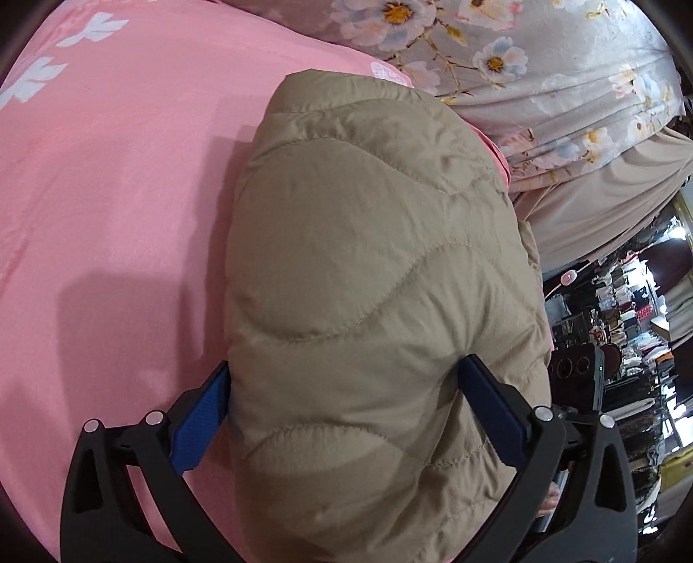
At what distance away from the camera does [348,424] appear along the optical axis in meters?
0.087

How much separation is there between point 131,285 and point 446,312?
0.512ft

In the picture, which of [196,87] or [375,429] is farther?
[196,87]

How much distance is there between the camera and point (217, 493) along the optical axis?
95 millimetres

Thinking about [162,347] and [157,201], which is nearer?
[162,347]

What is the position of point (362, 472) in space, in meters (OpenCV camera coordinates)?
(0.006, 0.072, 0.082)

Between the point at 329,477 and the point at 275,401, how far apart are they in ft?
0.118

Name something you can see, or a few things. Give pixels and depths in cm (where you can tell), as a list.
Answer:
- pink bed (108, 195)
- puffy beige jacket (368, 282): 9.7 cm

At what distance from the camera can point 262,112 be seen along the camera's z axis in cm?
22.3

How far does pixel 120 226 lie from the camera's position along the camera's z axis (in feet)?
0.368

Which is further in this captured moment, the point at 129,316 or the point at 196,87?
the point at 196,87

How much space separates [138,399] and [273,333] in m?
0.085

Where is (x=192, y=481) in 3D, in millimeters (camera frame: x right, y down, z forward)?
(-79, 104, 91)

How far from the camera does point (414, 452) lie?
9.5 cm

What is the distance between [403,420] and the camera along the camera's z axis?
94 millimetres

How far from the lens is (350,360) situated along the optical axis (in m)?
0.090

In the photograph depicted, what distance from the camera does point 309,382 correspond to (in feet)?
0.290

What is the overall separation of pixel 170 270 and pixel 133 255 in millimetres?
26
